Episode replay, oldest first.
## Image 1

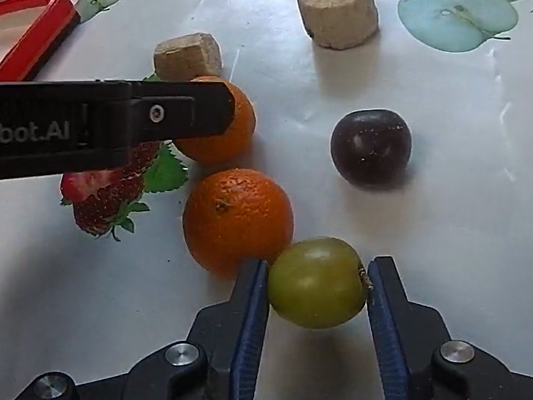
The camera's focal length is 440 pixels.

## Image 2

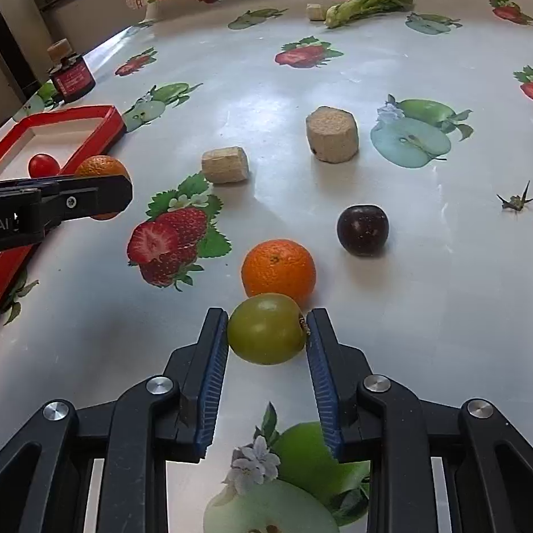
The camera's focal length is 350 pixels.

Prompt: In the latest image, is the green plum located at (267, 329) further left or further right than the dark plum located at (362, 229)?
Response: Left.

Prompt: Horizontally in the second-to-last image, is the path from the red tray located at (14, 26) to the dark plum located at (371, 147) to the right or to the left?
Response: Right.

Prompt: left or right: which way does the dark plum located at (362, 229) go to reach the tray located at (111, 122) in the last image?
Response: Left.

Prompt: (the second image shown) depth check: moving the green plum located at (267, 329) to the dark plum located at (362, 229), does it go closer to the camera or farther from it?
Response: Farther.

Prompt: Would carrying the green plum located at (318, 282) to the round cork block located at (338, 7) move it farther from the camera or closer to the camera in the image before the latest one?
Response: Farther.

